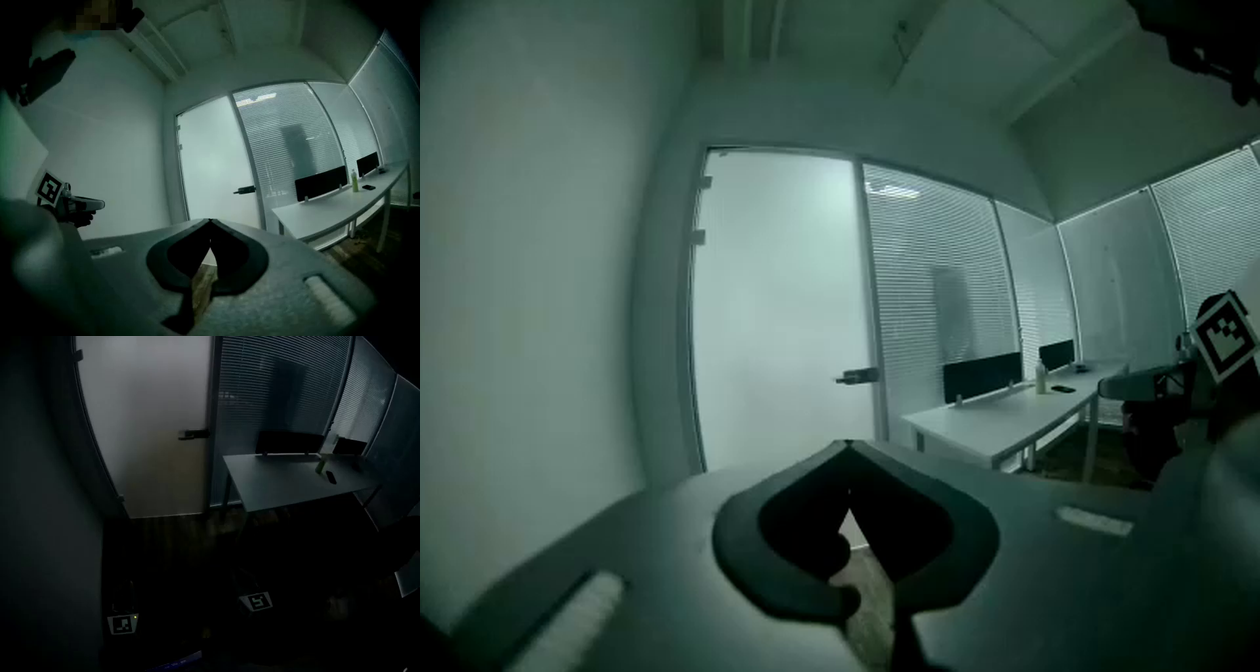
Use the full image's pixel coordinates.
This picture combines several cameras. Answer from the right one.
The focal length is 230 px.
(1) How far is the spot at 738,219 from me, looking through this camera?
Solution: ~1.036 meters
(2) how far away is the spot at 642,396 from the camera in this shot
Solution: ~0.856 meters
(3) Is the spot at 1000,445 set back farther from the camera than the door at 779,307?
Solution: No
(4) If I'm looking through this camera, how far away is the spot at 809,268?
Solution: ~1.125 meters
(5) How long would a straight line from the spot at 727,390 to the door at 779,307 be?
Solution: ~0.445 meters
